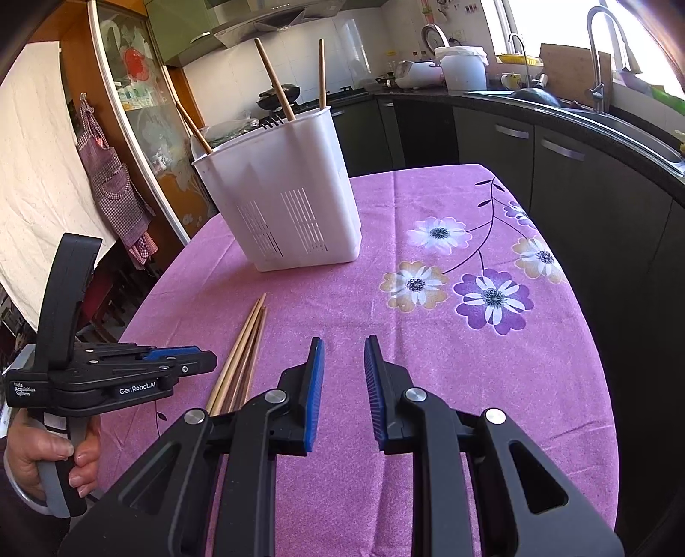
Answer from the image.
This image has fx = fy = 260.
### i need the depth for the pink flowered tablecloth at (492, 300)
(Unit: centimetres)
20 centimetres.

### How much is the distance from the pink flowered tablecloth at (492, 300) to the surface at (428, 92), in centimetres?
115 centimetres.

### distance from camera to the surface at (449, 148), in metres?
0.91 metres.

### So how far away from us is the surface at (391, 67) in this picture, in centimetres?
160 centimetres.

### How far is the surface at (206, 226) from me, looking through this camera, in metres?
0.52 metres.

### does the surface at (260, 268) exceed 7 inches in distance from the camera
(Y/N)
Y.

